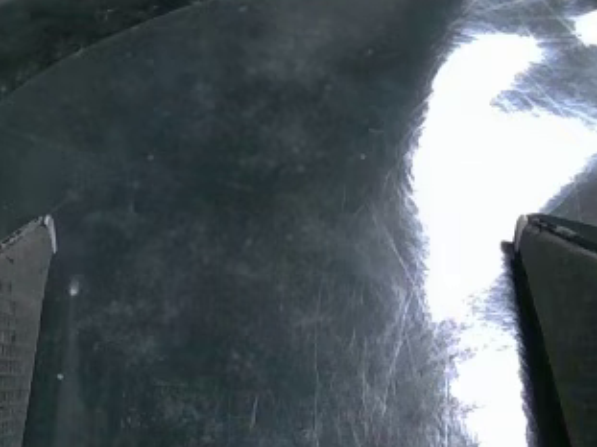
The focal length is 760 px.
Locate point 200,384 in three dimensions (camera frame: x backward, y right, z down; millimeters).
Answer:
(-99, -13, 21)

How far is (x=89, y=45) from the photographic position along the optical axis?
0.432 feet

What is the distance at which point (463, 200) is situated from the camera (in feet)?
0.364

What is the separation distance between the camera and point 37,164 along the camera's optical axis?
11.9 centimetres

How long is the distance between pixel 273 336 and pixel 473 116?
0.046 m

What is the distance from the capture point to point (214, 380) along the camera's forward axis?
99mm

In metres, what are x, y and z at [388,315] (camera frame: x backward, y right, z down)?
(-0.103, 0.012, 0.012)

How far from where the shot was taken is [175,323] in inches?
4.07

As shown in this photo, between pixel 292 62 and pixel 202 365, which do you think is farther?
pixel 292 62

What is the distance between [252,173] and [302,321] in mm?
25

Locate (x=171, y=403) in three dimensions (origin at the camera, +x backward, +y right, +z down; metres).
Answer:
(-0.098, -0.016, 0.023)

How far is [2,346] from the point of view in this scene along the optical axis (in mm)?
82

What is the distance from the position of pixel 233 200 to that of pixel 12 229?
1.37 inches

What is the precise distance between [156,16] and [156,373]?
67 millimetres

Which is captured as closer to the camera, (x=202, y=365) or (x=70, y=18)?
(x=202, y=365)

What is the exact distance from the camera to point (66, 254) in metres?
0.110

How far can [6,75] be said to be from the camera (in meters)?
0.128

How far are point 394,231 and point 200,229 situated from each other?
0.091ft

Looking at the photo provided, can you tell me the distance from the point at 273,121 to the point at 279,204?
0.015 meters

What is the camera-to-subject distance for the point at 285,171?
115 millimetres
